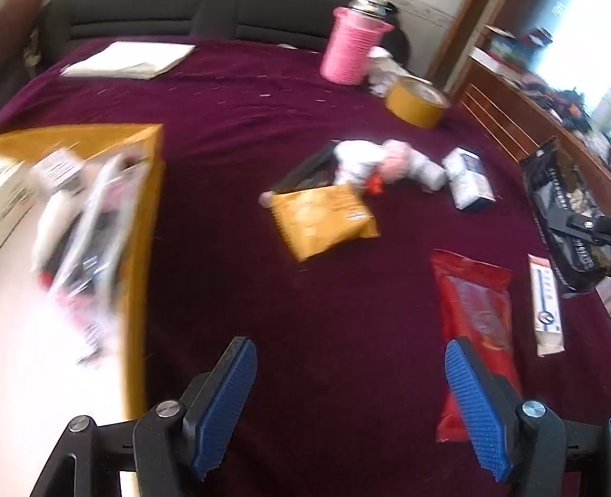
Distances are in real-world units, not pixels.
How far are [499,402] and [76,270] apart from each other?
0.664 feet

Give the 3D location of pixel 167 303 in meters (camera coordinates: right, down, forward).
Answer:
(-0.093, 0.035, 0.204)

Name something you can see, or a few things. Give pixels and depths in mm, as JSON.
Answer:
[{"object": "soft dark purple cloth", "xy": [293, 325], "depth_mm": 217}, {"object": "flat red plastic pouch", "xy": [475, 309], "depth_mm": 236}, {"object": "crinkly yellow packet", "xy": [320, 222], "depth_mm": 262}, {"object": "small white box", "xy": [467, 179], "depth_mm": 357}, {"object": "ridged pink cup holder", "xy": [351, 50], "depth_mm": 507}]

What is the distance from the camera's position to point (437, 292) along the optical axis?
26.7 centimetres

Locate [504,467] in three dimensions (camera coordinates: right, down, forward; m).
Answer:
(0.043, 0.049, 0.051)

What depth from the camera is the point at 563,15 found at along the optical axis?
2.825 ft

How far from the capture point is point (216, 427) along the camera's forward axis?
75 millimetres

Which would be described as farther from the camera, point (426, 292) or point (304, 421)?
point (426, 292)

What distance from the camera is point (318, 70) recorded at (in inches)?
22.78

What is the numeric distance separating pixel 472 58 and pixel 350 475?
162.9 cm

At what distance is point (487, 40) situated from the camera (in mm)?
1067

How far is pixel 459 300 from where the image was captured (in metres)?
0.243

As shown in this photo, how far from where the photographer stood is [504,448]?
2.16 inches

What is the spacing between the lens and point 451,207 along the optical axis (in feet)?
1.202

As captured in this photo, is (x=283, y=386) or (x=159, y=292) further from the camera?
(x=159, y=292)

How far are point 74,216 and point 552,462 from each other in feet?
0.851

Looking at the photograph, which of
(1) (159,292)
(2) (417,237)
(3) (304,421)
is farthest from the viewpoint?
(2) (417,237)

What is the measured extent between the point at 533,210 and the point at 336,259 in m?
0.167
